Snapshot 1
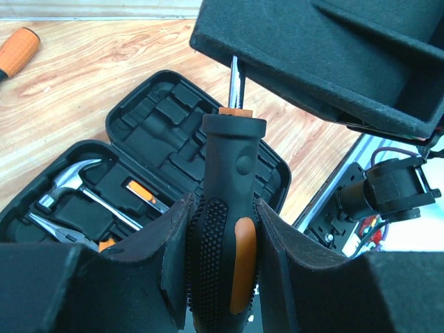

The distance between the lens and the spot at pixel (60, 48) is 355 mm.
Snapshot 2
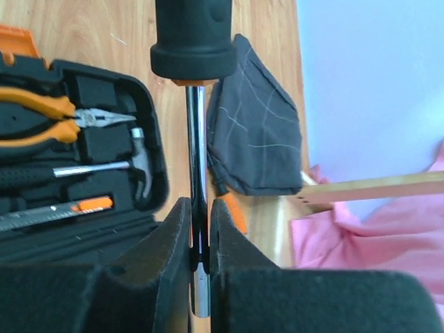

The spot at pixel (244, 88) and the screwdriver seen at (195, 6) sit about 463 mm from each other.
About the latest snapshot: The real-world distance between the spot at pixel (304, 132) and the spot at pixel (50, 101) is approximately 580 mm.
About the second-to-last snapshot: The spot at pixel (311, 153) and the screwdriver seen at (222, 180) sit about 437 mm from each other.
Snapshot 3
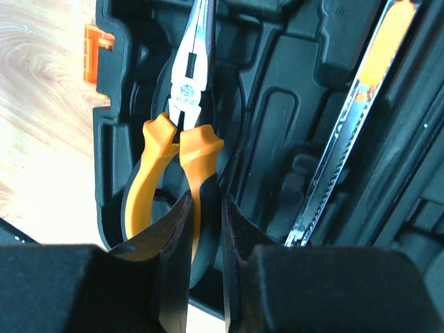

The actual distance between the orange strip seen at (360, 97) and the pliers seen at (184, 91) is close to 75 mm.
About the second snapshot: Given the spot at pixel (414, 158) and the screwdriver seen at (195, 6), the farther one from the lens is the spot at pixel (414, 158).
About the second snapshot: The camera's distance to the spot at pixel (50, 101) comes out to 280 mm.
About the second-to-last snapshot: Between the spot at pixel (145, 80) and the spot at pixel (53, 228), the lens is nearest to the spot at pixel (53, 228).
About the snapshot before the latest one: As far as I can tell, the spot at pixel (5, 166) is 253 mm from the camera.
